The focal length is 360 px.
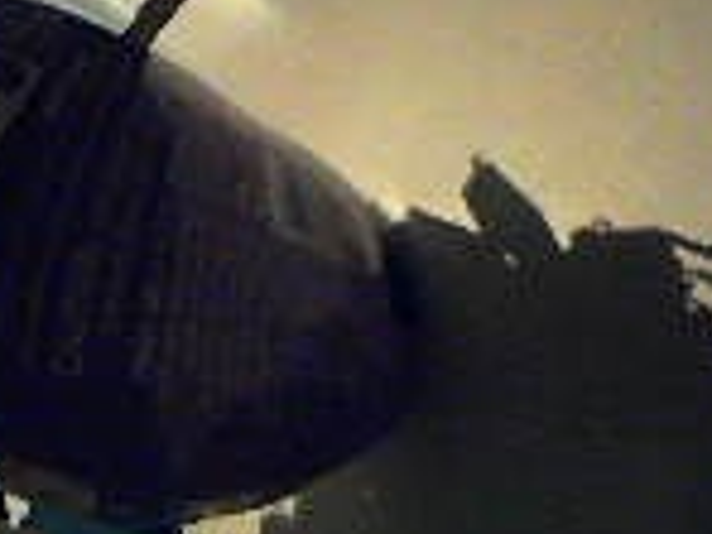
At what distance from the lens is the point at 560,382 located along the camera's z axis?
0.085 m

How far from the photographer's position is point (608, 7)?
0.341 ft

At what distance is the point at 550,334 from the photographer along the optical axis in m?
0.090

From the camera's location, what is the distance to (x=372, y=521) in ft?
0.344

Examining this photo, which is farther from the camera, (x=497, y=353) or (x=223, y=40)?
(x=223, y=40)

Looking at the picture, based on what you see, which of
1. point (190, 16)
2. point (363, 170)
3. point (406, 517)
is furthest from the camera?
point (190, 16)

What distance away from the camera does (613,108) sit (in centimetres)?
9.5

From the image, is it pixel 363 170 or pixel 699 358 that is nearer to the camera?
pixel 699 358

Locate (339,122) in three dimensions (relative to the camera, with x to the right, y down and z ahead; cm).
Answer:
(-0.9, -6.7, 16.3)

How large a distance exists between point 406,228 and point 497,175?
37 millimetres

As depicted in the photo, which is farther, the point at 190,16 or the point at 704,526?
the point at 190,16

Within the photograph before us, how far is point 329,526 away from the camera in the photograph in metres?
0.114

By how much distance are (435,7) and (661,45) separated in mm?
109

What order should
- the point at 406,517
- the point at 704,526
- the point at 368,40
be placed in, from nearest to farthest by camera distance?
the point at 704,526 < the point at 406,517 < the point at 368,40

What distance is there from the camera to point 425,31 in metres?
0.152

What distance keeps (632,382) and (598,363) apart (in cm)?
1.1

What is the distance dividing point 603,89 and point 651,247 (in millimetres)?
61

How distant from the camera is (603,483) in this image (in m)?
0.071

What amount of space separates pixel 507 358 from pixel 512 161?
66 mm

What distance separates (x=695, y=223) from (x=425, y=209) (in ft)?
0.289

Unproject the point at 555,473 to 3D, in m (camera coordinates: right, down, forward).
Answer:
(0.053, 0.058, 0.079)

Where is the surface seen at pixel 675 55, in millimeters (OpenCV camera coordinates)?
(110, -81, 85)

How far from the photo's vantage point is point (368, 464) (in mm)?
112
